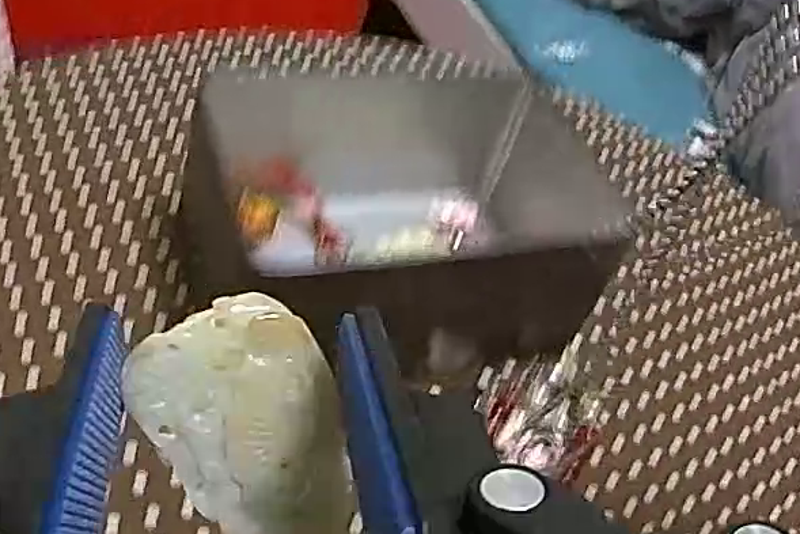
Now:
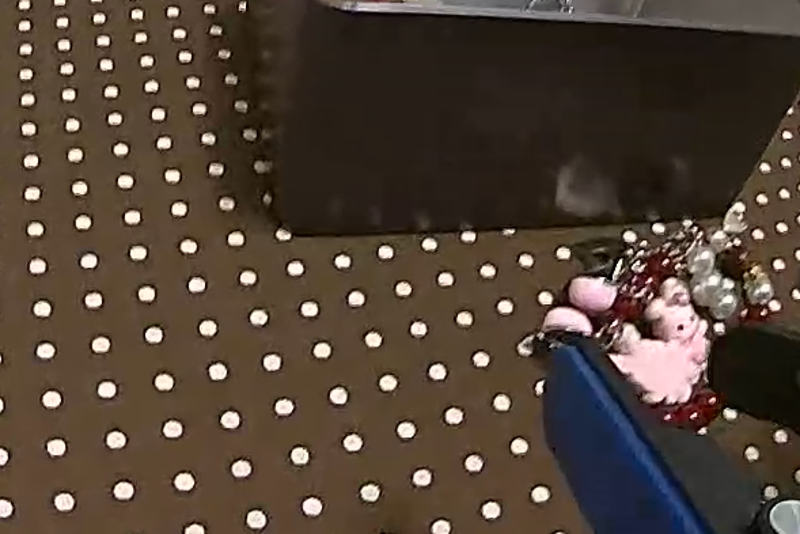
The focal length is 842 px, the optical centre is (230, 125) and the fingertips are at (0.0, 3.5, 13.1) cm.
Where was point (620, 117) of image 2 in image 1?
[478, 301]
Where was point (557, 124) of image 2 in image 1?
[425, 317]
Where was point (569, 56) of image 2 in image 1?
[434, 276]
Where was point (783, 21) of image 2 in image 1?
[605, 221]
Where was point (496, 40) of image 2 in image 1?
[376, 276]
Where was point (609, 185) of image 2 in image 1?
[472, 344]
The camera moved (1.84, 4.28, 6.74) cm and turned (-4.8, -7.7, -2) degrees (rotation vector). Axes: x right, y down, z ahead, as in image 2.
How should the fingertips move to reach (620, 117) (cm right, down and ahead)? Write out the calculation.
Match in image 1: (478, 301)
Lens distortion: too large to triangulate
Depth by eye: about 18.7 cm
Right of the camera: about 9.4 cm
Down from the camera: about -0.2 cm
Offset = (right, down, depth) - fingertips = (9.4, -0.2, 18.7) - (0.0, 3.5, 13.1) = (9.4, -3.7, 5.6) cm
Is that point where the fingertips would close? no
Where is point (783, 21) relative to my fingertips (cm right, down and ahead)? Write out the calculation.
Match in image 1: (605, 221)
Lens distortion: too large to triangulate
Depth by eye: about 19.5 cm
Right of the camera: about 15.3 cm
Down from the camera: about -2.9 cm
Offset = (right, down, depth) - fingertips = (15.3, -2.9, 19.5) - (0.0, 3.5, 13.1) = (15.3, -6.4, 6.4) cm
Is that point where the fingertips would close? no
